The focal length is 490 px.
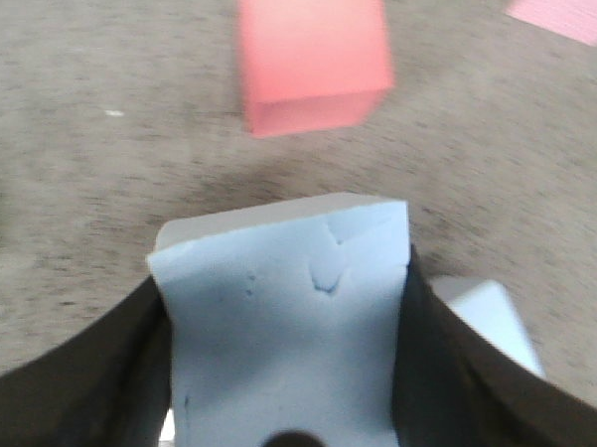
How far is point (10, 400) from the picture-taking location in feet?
0.219

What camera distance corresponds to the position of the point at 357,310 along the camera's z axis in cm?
10.9

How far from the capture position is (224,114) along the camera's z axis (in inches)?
10.37

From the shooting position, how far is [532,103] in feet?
0.953

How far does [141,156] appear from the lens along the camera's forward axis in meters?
0.255

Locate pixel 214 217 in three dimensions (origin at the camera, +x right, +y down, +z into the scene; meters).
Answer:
(-0.022, -0.002, 0.125)

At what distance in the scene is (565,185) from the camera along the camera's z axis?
0.288m

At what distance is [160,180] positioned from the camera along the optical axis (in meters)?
0.256

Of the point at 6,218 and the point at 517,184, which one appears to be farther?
the point at 517,184

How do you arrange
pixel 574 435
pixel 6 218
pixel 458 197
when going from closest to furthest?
pixel 574 435 → pixel 6 218 → pixel 458 197

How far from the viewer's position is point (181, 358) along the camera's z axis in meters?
0.105

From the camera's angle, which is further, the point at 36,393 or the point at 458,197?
the point at 458,197

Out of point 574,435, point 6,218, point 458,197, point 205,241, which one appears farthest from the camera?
point 458,197

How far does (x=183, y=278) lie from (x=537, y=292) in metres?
0.241

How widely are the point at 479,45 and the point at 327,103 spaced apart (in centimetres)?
12.6

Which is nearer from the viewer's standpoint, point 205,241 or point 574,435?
point 574,435

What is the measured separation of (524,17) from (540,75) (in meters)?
0.036

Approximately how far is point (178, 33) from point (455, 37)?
0.162m

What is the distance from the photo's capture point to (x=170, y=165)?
257 mm

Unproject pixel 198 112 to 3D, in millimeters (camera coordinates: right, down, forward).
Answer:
(-54, -60, 261)

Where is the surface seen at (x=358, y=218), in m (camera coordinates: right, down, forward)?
(0.013, -0.001, 0.105)

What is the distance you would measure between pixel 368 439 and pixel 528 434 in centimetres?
5.5
